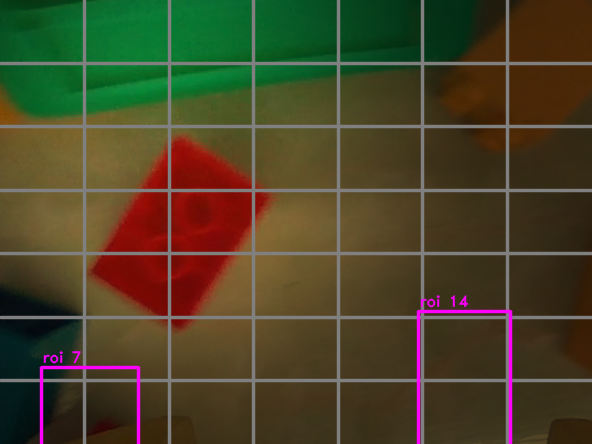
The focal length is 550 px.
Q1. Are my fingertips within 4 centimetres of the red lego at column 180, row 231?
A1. no

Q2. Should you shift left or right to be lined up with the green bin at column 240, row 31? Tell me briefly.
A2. Confirmed: left.

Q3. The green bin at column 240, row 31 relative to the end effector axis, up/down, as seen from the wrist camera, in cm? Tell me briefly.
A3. 5.1 centimetres up.

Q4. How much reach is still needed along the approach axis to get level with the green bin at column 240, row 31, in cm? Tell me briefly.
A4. 7.5 centimetres along the approach axis.

